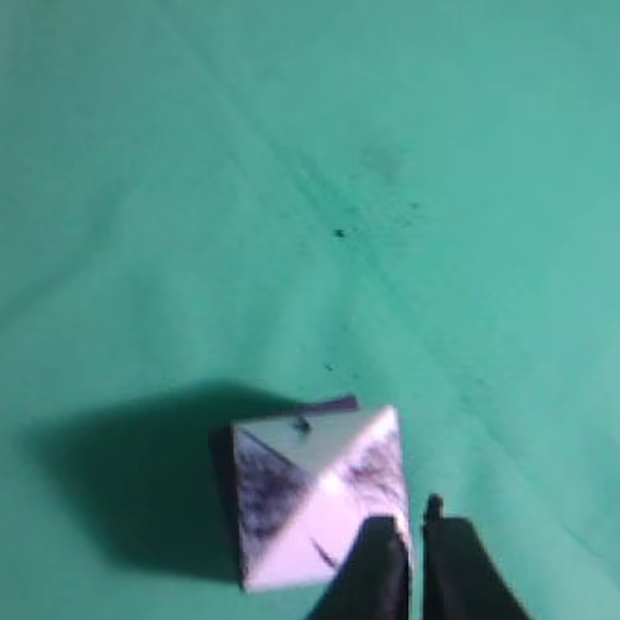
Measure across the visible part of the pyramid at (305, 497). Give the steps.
Actual span ≈ 6.1 cm
Edge pixels: (238, 505), (405, 487)
Span in the image = √((405 - 238)² + (505 - 487)²) = 168 px
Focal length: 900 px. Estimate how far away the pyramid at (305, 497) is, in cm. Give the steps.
Distance from the camera = focal length · actual span / span in the image = 900 · 6.1 / 168 = 32.7 cm
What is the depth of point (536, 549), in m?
0.403
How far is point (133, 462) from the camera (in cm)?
39.2
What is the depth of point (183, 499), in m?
0.390
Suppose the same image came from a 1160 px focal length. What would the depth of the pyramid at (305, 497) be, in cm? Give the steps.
Distance from the camera = focal length · actual span / span in the image = 1160 · 6.1 / 168 = 42.1 cm
